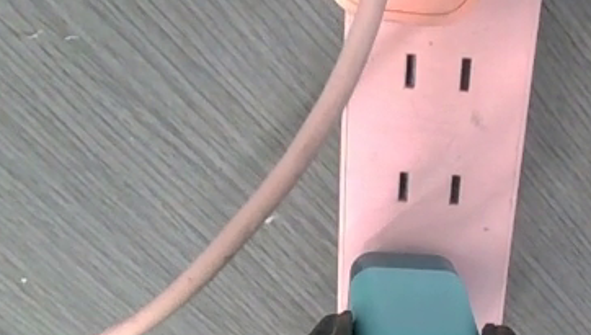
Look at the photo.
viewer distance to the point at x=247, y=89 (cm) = 20.2
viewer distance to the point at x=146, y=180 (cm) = 21.5
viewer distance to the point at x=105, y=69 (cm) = 20.8
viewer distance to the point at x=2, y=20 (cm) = 20.9
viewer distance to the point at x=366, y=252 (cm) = 17.8
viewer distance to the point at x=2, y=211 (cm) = 22.5
